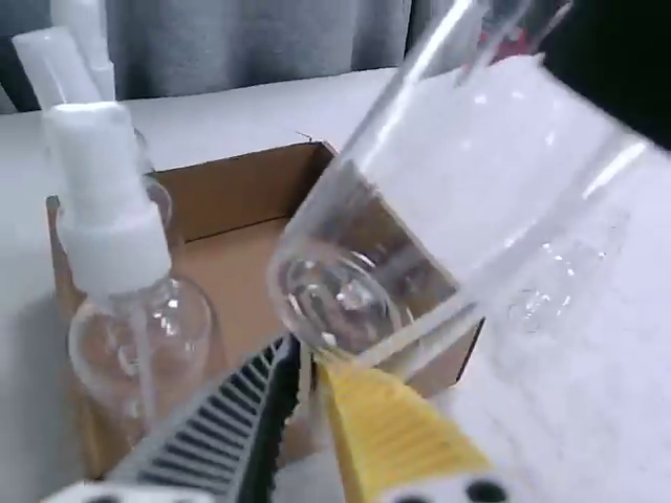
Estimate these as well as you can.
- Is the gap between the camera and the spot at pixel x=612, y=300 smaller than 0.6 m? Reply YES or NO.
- YES.
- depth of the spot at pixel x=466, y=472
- The camera is 0.085 m from the spot at pixel x=466, y=472.
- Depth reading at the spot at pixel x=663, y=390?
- Estimated at 0.223 m.
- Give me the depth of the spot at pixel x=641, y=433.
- Somewhere near 0.208 m.
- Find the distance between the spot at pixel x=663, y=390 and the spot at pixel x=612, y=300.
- My estimate is 0.050 m.
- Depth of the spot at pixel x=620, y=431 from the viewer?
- 0.208 m, roughly.
